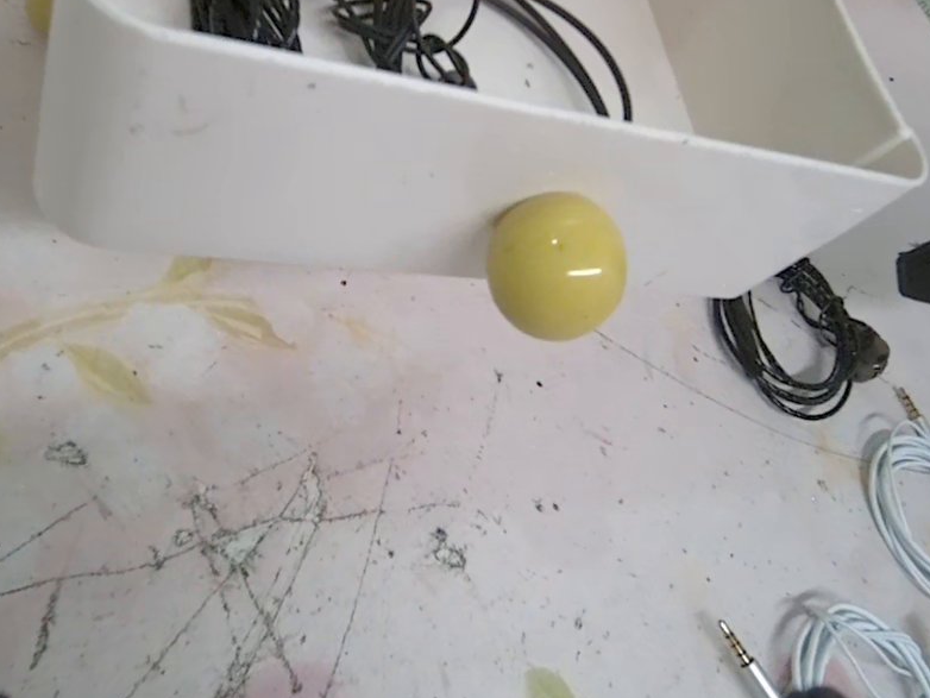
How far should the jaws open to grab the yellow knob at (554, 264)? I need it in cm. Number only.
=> 2.8
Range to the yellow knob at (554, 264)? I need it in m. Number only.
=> 0.157
